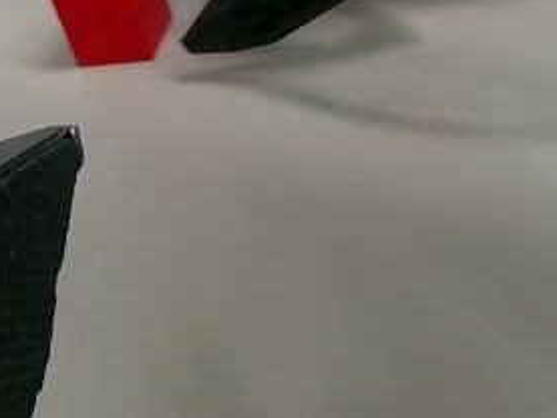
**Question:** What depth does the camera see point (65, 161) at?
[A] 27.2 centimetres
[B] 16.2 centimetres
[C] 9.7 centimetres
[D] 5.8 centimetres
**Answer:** [C] 9.7 centimetres

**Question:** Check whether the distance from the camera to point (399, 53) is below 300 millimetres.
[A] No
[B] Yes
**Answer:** [B] Yes

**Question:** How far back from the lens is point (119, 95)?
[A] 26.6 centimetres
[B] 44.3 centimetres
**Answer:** [A] 26.6 centimetres

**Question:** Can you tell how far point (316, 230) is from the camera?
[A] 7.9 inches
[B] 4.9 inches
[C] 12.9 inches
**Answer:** [A] 7.9 inches

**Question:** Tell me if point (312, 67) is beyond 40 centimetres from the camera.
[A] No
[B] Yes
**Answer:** [A] No

